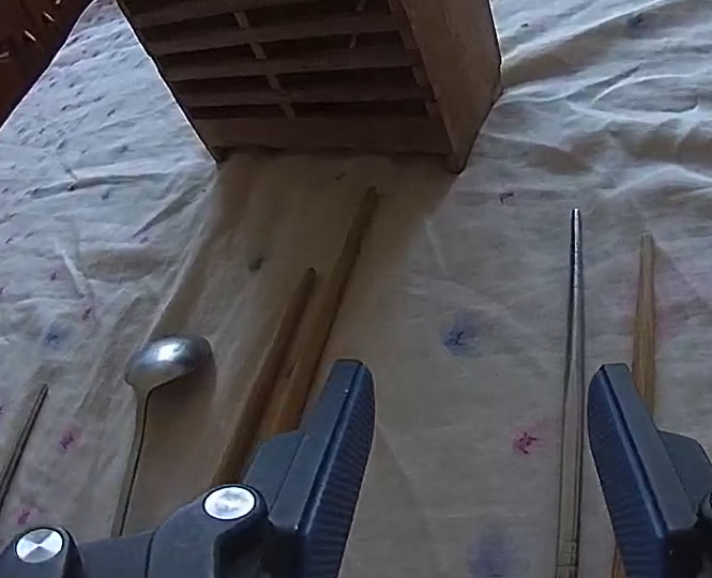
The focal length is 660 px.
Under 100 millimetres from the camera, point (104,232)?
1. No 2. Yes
1

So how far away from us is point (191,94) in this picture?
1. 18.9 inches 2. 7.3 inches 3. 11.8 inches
3

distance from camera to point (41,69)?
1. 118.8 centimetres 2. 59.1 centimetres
1

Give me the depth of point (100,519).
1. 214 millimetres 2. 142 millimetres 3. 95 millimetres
1

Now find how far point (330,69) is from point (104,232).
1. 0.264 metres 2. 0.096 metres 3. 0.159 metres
3

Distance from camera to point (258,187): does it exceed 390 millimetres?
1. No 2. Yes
1

